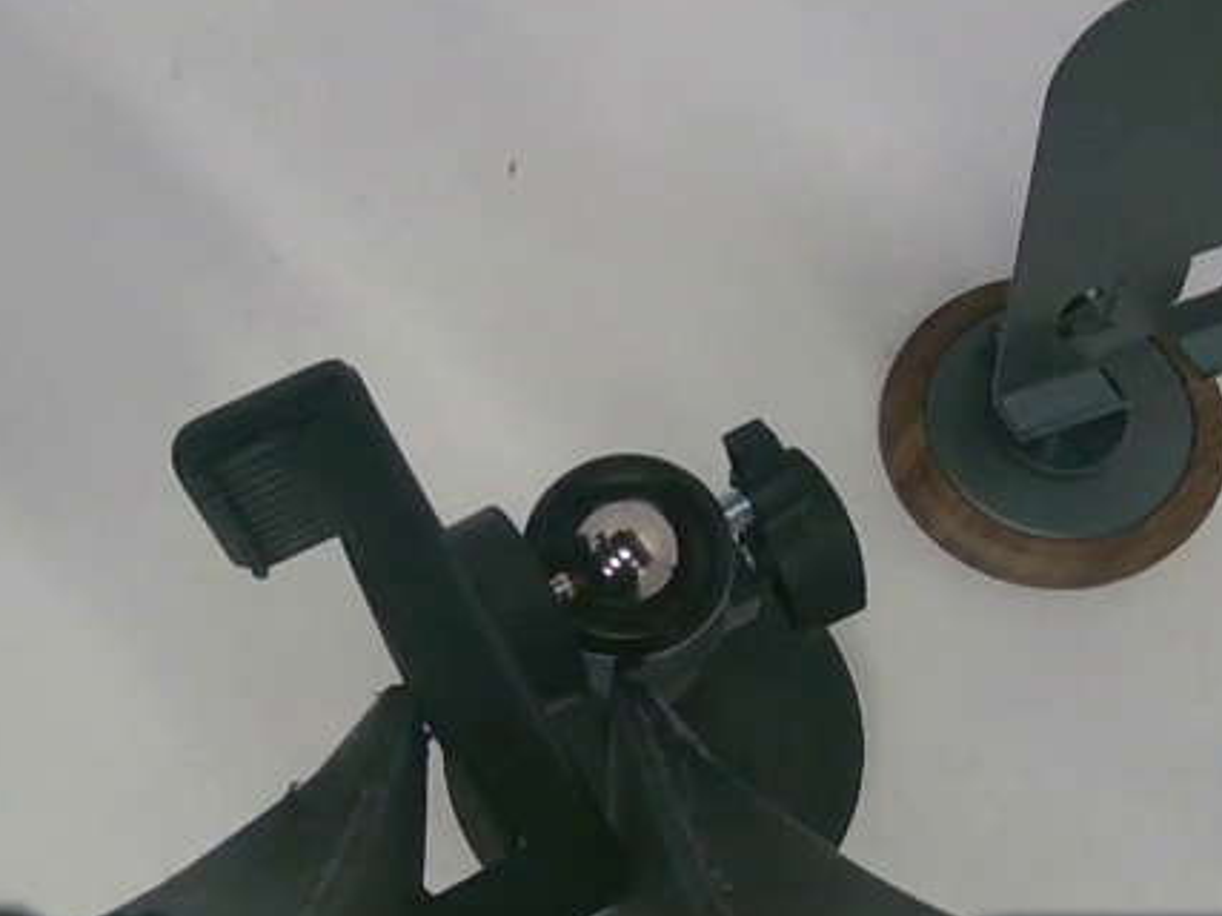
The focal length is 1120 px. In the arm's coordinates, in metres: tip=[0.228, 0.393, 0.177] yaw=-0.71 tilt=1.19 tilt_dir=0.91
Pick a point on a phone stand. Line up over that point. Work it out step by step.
Phone stand: pixel (619, 565)
Spot straight below the gripper: (519, 708)
Gap right in the image ≈ 0.014 m
Gap up in the image ≈ 0.017 m
Image right, in the arm's axes = (cos(yaw), sin(yaw)) = (cos(-0.71), sin(-0.71)) = (0.758, -0.652)
Image up, in the arm's axes = (-sin(yaw), cos(yaw)) = (0.652, 0.758)
Move = gap right * image right + gap up * image up = 0.014 * (0.758, -0.652) + 0.017 * (0.652, 0.758) = (0.022, 0.004) m
New position = tip + move = (0.228, 0.393) + (0.022, 0.004) = (0.250, 0.397) m
Distance to move = sqrt(0.022^2 + 0.004^2) = 0.022 m
Lined up to begin with (within 0.02 m)? 0.022 >= 0.02, so no
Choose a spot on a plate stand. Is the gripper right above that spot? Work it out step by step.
Plate stand: pixel (1100, 336)
Spot straight below the gripper: (519, 708)
Gap right in the image ≈ 0.120 m
Gap up in the image ≈ 0.098 m
Image right, in the arm's axes = (cos(yaw), sin(yaw)) = (cos(-0.71), sin(-0.71)) = (0.758, -0.652)
Image up, in the arm's axes = (-sin(yaw), cos(yaw)) = (0.652, 0.758)
Move = gap right * image right + gap up * image up = 0.120 * (0.758, -0.652) + 0.098 * (0.652, 0.758) = (0.155, -0.004) m
New position = tip + move = (0.228, 0.393) + (0.155, -0.004) = (0.383, 0.389) m
Distance to move = sqrt(0.155^2 + (-0.004)^2) = 0.155 m
Lined up (within 0.02 m)? 0.155 >= 0.02, so no
